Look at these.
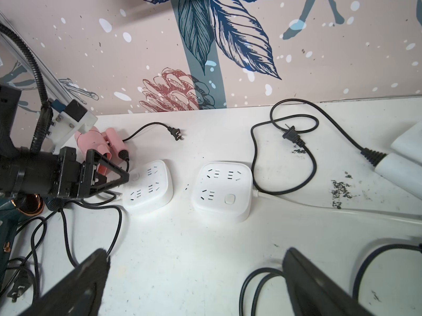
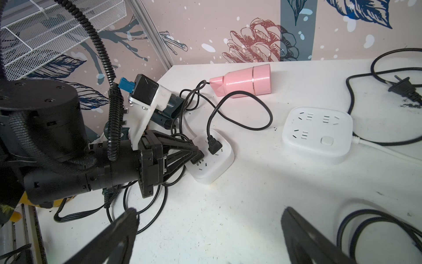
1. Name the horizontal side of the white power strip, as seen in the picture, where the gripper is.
Left
